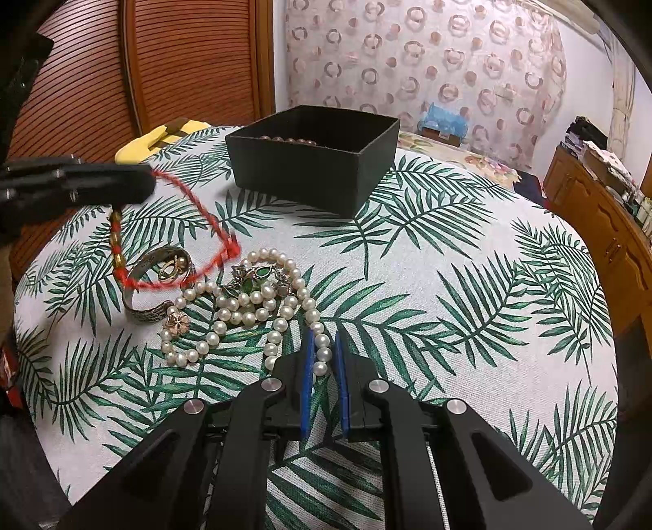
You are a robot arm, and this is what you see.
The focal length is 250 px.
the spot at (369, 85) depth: 1573 mm
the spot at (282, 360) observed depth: 96 mm
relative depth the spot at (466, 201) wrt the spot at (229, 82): -656 mm
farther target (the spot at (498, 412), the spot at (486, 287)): the spot at (486, 287)
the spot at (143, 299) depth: 144 mm
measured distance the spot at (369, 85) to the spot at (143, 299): 2155 mm
